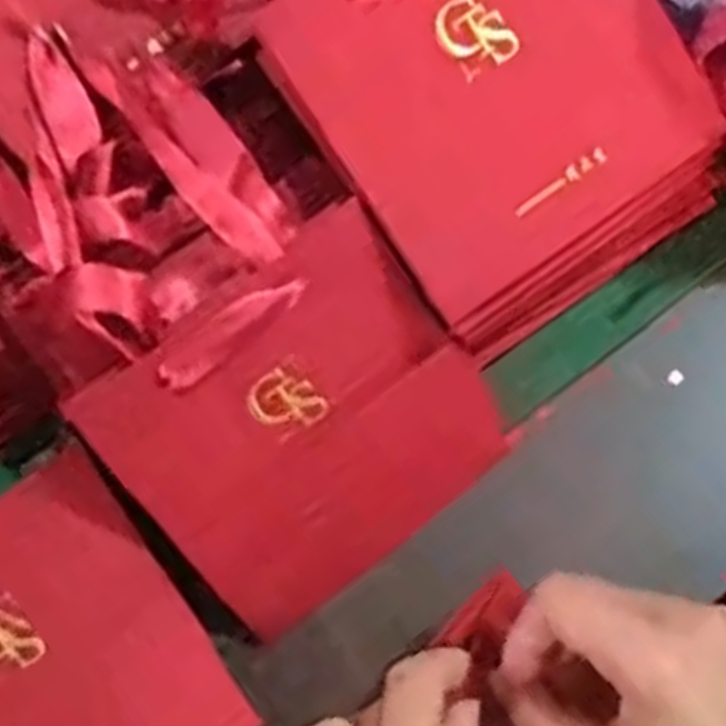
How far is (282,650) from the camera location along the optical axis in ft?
1.52

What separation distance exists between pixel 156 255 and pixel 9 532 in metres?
0.13

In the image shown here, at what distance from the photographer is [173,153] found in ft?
1.44

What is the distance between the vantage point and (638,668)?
13.92 inches

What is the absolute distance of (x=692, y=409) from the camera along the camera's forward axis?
0.50 meters

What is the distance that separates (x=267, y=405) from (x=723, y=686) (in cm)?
20.1

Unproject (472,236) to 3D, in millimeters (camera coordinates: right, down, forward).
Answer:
(44, -50, 442)

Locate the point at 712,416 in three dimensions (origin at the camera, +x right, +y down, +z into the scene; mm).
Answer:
(159, 25, 493)

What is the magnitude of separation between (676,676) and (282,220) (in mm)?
225

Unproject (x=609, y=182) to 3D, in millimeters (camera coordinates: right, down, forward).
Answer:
(99, -72, 443)

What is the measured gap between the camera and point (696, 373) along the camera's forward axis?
496mm

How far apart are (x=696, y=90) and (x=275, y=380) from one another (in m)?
0.20

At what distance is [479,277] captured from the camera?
44.4 centimetres

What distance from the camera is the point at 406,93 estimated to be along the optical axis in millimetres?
432

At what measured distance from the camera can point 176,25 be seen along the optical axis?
0.48m

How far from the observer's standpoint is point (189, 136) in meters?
0.45

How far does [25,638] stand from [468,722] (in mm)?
185

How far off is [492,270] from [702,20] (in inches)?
5.16
